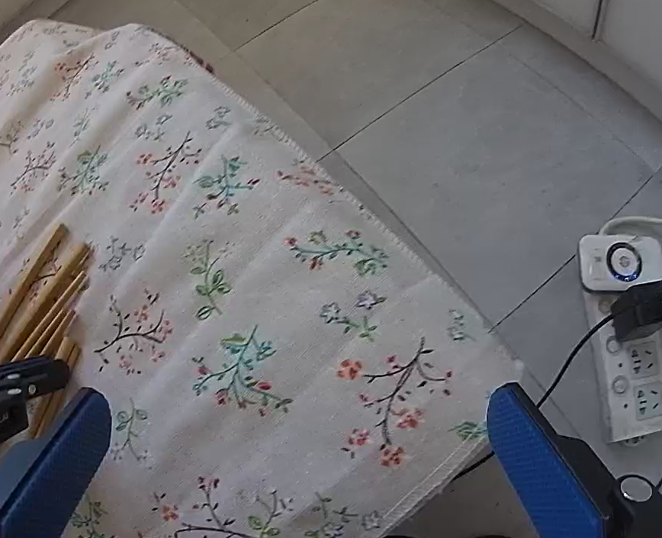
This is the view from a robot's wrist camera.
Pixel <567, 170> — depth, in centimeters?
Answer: 51.5 cm
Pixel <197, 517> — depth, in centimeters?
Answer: 20.5 cm
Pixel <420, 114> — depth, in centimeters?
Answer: 59.3 cm
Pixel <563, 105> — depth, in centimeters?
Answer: 54.8 cm
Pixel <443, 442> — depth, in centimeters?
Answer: 19.7 cm
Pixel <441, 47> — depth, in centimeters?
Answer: 63.0 cm
